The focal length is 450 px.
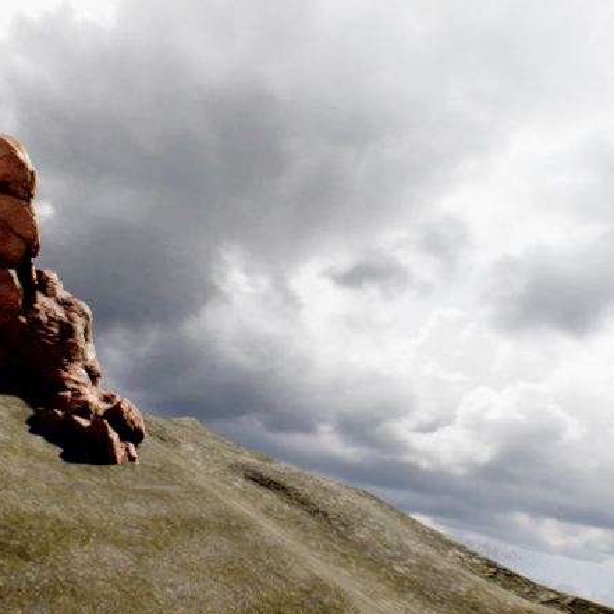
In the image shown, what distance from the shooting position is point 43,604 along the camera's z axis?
6.04 meters

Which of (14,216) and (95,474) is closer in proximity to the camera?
(95,474)

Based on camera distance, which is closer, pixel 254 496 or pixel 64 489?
pixel 64 489

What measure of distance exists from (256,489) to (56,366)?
21.5m

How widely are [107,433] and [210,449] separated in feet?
101

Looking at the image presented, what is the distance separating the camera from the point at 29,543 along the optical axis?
7.00 metres

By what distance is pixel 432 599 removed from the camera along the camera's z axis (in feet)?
76.8

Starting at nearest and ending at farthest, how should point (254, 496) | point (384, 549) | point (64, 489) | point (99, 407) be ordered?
point (64, 489)
point (99, 407)
point (384, 549)
point (254, 496)

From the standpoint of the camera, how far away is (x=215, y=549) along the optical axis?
1018 cm

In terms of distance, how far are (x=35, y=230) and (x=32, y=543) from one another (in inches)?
466

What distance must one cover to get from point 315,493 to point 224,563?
26.5 metres

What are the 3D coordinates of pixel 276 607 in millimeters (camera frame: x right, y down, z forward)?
(-661, 6316, 8946)

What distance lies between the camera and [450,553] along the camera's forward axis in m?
45.2

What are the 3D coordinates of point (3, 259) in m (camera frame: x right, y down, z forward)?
(-10.36, -1.58, 14.34)

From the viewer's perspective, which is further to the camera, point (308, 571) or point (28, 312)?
point (28, 312)

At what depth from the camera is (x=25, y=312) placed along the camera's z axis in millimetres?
15259

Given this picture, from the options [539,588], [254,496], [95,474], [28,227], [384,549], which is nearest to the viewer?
[95,474]

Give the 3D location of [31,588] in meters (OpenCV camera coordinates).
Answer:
(-4.22, 4.32, 6.20)

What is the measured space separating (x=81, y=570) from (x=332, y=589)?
241 inches

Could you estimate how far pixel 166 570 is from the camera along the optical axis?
8.40 metres

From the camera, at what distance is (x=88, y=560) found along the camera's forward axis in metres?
7.45

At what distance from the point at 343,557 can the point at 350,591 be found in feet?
47.7

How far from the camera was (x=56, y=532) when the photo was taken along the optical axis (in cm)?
764
